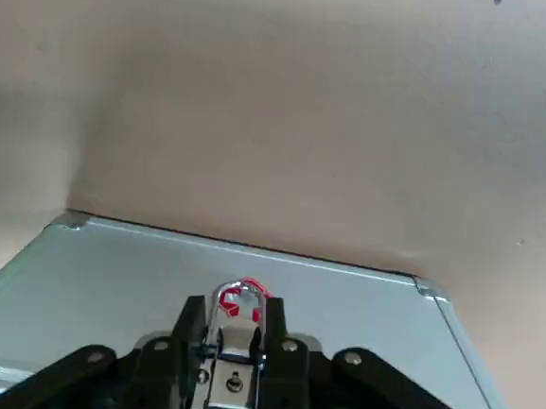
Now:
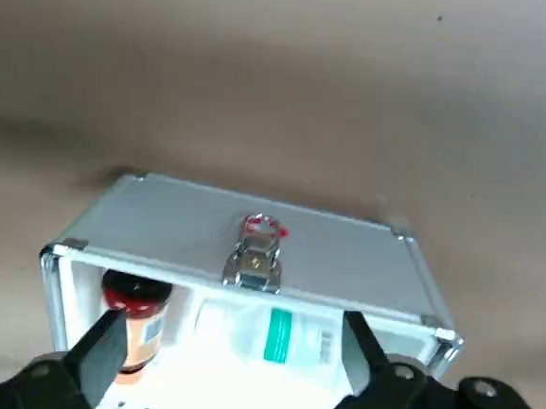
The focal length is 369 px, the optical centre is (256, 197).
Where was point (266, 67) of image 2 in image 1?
[241, 72]
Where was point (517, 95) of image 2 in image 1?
out of view
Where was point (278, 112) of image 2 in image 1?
[261, 135]
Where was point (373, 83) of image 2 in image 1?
[394, 93]
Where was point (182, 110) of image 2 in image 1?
[126, 134]
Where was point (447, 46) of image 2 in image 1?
[503, 39]
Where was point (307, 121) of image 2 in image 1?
[301, 145]
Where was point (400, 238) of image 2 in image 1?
[429, 298]
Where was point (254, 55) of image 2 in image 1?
[222, 55]
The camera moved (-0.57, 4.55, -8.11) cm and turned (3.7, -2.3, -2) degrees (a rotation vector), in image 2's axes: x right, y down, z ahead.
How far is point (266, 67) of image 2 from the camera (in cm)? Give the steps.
In image 1: (241, 72)
Lens distortion: small
Corrected for the turn = (241, 72) rotated by (-3.7, 2.3, 2) degrees = (260, 98)
Disparity in y = 98 − 67 = 31 px
Pixels from centre = 98 − 197 = -99 px
Depth = (focal length × move down − pixels from centre × move ahead) ÷ disparity = (369 × 4.55 − (-99) × (-8.11)) ÷ 31 = (1678.95 − 802.89) ÷ 31 = 876.06 ÷ 31 = 28.3 cm
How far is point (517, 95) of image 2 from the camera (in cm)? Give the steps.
In image 1: out of view, so can't triangulate
Estimated depth ≈ 26.3 cm
